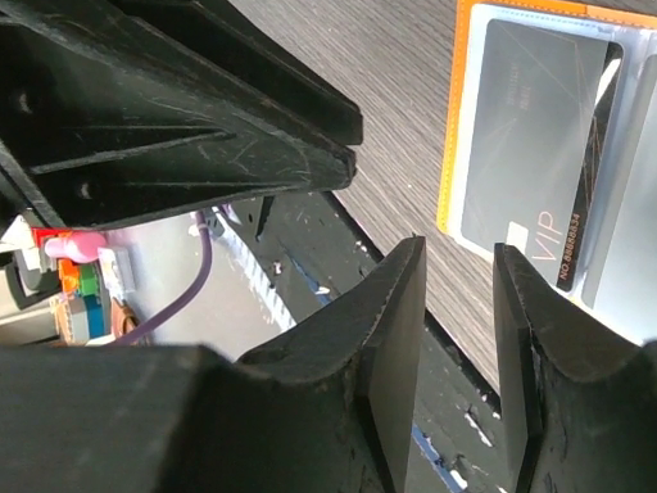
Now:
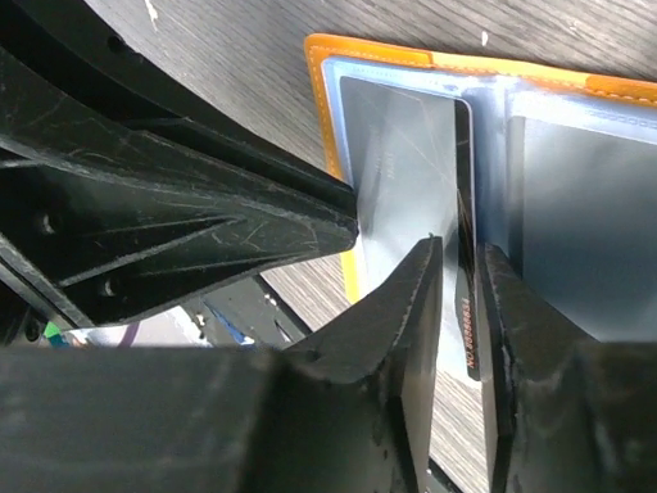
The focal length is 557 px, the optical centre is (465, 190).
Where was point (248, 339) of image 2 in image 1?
[321, 287]
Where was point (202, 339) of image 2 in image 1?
[270, 290]
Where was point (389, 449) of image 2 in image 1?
on the gripper
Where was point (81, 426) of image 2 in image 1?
on the gripper
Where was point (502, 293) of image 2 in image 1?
on the gripper
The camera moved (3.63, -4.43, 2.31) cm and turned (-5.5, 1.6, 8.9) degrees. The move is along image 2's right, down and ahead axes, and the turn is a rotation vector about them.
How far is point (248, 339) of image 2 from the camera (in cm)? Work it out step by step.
Match in image 1: (321, 287)
Lens distortion: small
Without the rotation = (321, 287) rotated by (5.5, -1.6, -8.9) degrees = (319, 255)
Parallax in y = 255 − 339 = -84 px
Pixels from centre = 255 − 190 = 65 px
Depth = (focal length × move down − pixels from centre × move ahead) ÷ parallax = (557 × (-4.43) − 65 × 2.31) ÷ (-84) = (-2467.51 − 150.15) ÷ (-84) = -2617.66 ÷ (-84) = 31.2 cm
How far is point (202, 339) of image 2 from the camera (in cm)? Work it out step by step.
Match in image 1: (270, 290)
Lens distortion: small
Without the rotation = (270, 290) rotated by (5.5, -1.6, -8.9) degrees = (269, 266)
Parallax in y = 266 − 339 = -73 px
Pixels from centre = 266 − 190 = 76 px
Depth = (focal length × move down − pixels from centre × move ahead) ÷ parallax = (557 × (-4.43) − 76 × 2.31) ÷ (-73) = (-2467.51 − 175.56) ÷ (-73) = -2643.07 ÷ (-73) = 36.2 cm
